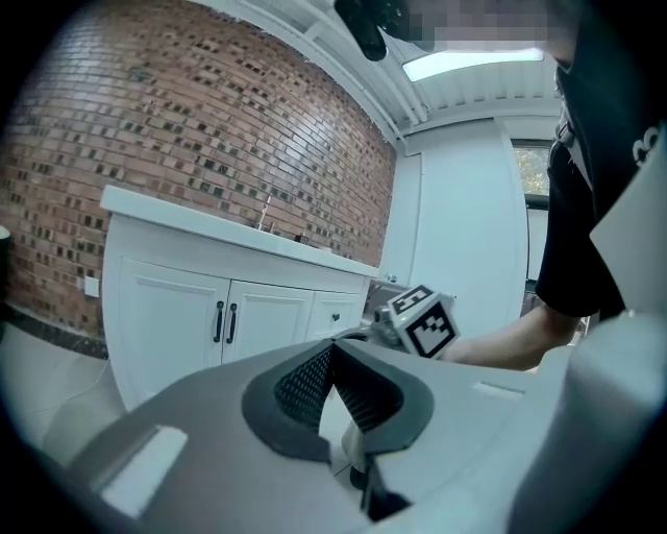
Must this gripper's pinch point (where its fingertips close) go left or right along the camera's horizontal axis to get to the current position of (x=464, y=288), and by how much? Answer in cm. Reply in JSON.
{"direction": "right", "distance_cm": 109.3}

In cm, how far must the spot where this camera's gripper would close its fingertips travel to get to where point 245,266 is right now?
39.0

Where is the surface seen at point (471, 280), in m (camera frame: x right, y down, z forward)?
(1.153, 0.133, 1.073)

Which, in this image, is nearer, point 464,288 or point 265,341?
point 265,341

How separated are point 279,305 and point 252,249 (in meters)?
0.20

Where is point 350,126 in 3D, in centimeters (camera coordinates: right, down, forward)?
(15.9, -131.5, 122.0)

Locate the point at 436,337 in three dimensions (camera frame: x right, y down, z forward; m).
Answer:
(0.114, 0.082, 0.149)

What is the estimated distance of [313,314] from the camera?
0.58 m

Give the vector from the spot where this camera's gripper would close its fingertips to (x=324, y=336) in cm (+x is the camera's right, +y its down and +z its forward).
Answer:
(-4.8, 25.6, 52.9)

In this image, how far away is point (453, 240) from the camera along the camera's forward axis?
4.049ft

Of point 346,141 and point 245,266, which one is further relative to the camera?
point 346,141

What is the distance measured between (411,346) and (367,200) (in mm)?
1561

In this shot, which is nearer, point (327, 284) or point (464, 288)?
point (327, 284)

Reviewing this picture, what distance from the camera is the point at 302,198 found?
1.01m

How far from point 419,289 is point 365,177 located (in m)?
1.54

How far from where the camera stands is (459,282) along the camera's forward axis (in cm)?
114.7

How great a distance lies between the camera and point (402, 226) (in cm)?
164.8

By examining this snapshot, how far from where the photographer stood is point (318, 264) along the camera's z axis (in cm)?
54.2

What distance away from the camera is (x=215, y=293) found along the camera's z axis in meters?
0.36

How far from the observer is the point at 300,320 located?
547 mm

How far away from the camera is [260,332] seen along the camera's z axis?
0.45 meters

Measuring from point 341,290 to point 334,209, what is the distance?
78.0 centimetres

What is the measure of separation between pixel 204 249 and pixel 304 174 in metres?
0.90

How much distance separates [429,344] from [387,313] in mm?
67

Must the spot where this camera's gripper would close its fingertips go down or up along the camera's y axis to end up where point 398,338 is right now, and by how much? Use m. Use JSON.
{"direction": "down", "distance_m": 0.030}

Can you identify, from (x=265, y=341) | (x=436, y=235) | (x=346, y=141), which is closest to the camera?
(x=265, y=341)

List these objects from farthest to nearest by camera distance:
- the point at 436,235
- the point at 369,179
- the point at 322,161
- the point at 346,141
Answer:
the point at 369,179, the point at 436,235, the point at 346,141, the point at 322,161
